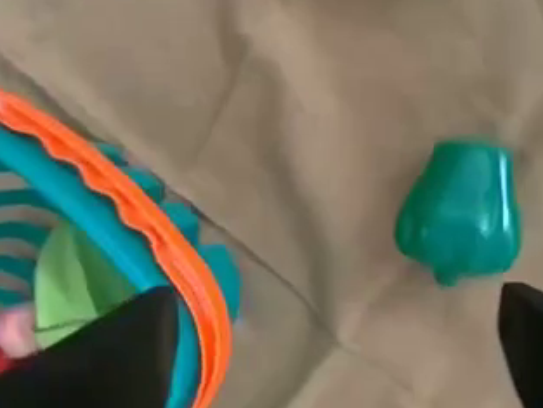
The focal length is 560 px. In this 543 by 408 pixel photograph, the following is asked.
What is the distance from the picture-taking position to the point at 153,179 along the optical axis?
285 mm

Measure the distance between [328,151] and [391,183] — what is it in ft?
0.102

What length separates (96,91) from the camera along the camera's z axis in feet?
0.974

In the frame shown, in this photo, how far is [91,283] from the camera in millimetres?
277

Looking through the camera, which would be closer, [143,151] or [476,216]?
[476,216]

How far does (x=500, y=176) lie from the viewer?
0.675 feet

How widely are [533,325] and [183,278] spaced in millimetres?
131

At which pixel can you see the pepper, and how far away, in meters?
(458, 210), 0.201 meters

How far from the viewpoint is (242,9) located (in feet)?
0.832

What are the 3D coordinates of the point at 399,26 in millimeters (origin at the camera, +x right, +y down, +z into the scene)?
(54, -74, 234)

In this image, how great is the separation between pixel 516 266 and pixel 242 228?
128 millimetres

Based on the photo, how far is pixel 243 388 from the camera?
30.1 centimetres

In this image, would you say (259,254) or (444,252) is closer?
(444,252)

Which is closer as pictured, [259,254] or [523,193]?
[523,193]

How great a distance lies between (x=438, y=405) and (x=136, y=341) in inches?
8.49

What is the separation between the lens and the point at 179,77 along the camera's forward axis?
0.277 metres

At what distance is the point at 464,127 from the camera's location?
232 mm

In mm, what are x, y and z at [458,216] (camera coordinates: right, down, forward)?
(68, 4, 201)
